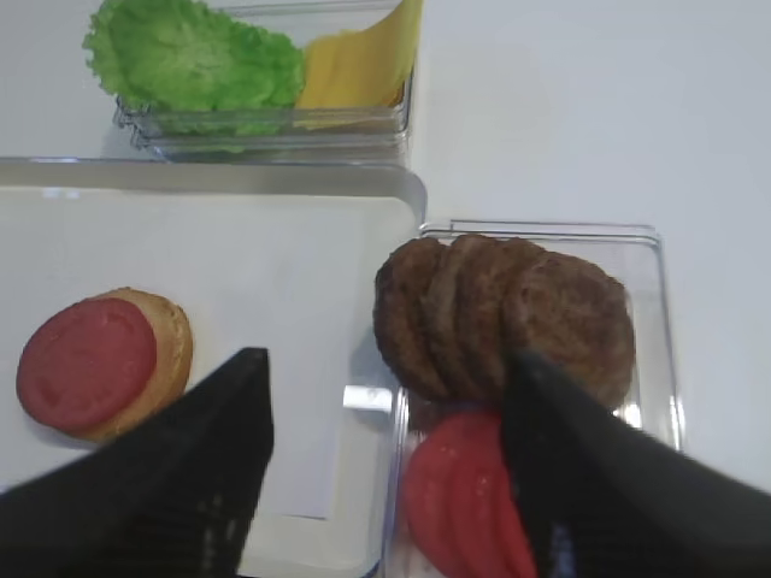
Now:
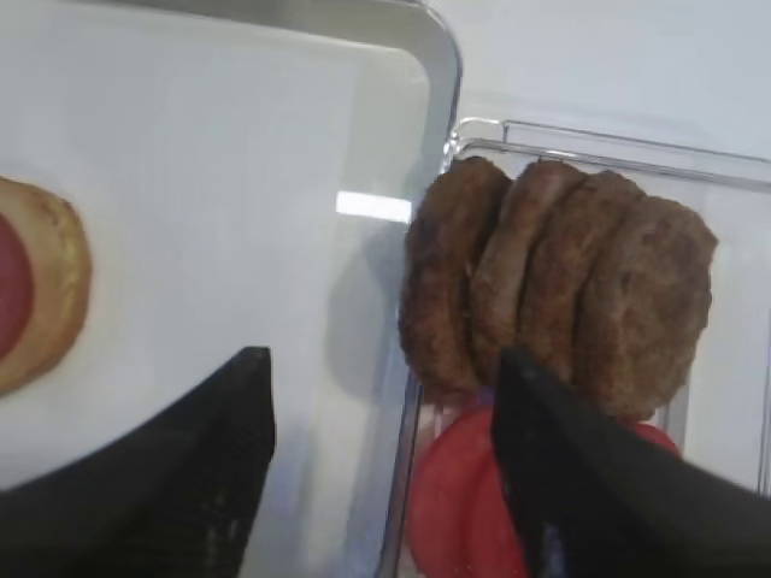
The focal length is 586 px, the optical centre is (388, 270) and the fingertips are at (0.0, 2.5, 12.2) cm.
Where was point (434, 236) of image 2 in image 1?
[390, 273]
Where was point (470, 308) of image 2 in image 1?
[425, 324]
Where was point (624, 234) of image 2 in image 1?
[526, 269]
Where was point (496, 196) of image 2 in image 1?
[438, 256]
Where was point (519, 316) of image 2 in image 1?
[457, 323]
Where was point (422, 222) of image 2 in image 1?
[384, 268]
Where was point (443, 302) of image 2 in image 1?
[401, 314]
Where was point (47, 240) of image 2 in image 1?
[166, 325]
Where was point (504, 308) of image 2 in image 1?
[445, 319]
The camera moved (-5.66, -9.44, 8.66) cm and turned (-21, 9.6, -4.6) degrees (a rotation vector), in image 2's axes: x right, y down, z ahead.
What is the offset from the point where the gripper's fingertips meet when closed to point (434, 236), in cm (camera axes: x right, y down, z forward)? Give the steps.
Match in image 1: (390, 273)
Lens distortion: small
Without the rotation = (390, 273) rotated by (21, -9.6, 4.6) degrees = (296, 43)
Disparity in y = 43 - 236 = -193 px
Pixels from centre = 43 - 270 = -227 px
Depth = (focal length * move down - pixels from centre * move ahead) / disparity = (586 * (-9.44) - (-227) * 8.66) / (-193) = (-5531.84 - (-1965.82)) / (-193) = -3566.02 / (-193) = 18.5 cm
Right of the camera = (x - centre x) * depth / focal length = (434 - 388) * 18.5 / 586 = 1.5 cm
Down from the camera = (y - centre y) * depth / focal length = (236 - 270) * 18.5 / 586 = -1.1 cm
From the fingertips = (right, down, depth) - fingertips = (1.5, -1.1, 18.5) - (0.0, 2.5, 12.2) = (1.5, -3.6, 6.3) cm
Would the fingertips close on that exact spot? no
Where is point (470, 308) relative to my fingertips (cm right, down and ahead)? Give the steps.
Match in image 1: (425, 324)
Lens distortion: small
Without the rotation = (425, 324) rotated by (21, -9.6, 4.6) degrees = (329, 103)
Disparity in y = 103 - 308 = -205 px
Pixels from centre = 103 - 270 = -167 px
Depth = (focal length * move down - pixels from centre * move ahead) / disparity = (586 * (-9.44) - (-167) * 8.66) / (-205) = (-5531.84 - (-1446.22)) / (-205) = -4085.62 / (-205) = 19.9 cm
Right of the camera = (x - centre x) * depth / focal length = (470 - 388) * 19.9 / 586 = 2.8 cm
Down from the camera = (y - centre y) * depth / focal length = (308 - 270) * 19.9 / 586 = 1.3 cm
From the fingertips = (right, down, depth) - fingertips = (2.8, 1.3, 19.9) - (0.0, 2.5, 12.2) = (2.8, -1.2, 7.7) cm
Would the fingertips close on that exact spot? no
